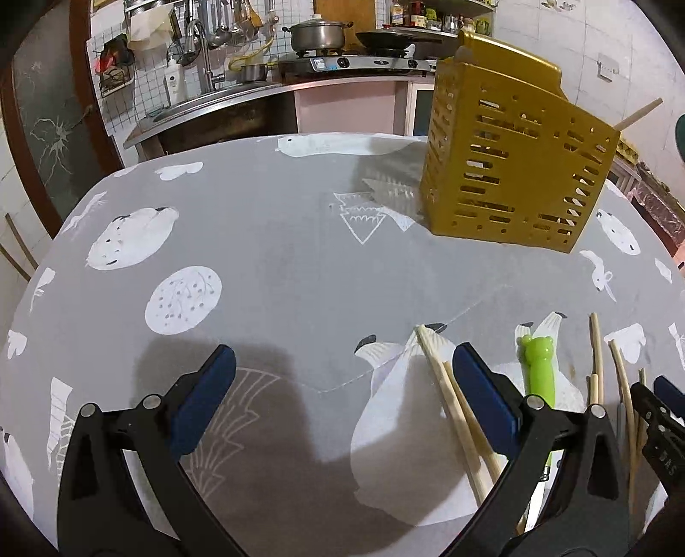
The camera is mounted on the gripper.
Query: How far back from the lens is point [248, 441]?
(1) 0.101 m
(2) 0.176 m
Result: (1)
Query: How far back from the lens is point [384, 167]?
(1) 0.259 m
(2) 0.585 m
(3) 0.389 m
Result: (1)
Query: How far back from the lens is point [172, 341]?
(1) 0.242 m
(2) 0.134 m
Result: (2)
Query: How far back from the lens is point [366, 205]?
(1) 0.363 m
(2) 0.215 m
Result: (2)
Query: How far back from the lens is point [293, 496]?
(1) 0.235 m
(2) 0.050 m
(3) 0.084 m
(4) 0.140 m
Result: (3)
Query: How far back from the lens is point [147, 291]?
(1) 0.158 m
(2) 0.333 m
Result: (1)
